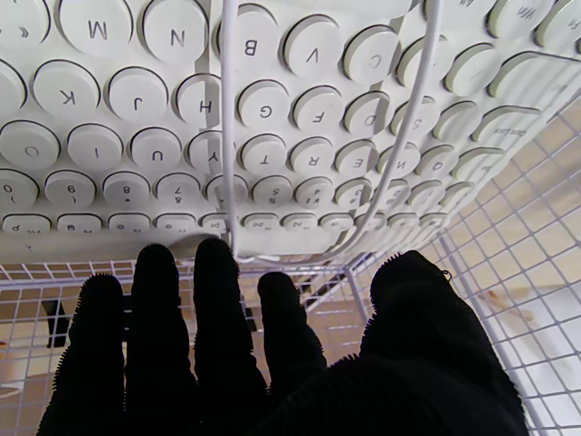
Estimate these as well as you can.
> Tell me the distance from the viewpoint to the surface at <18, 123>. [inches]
3
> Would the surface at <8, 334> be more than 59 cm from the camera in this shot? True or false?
false
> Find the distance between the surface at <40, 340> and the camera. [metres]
0.33
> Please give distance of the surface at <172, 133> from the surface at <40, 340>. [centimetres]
37
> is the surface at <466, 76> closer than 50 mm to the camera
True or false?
false
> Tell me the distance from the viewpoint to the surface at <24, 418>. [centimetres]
30
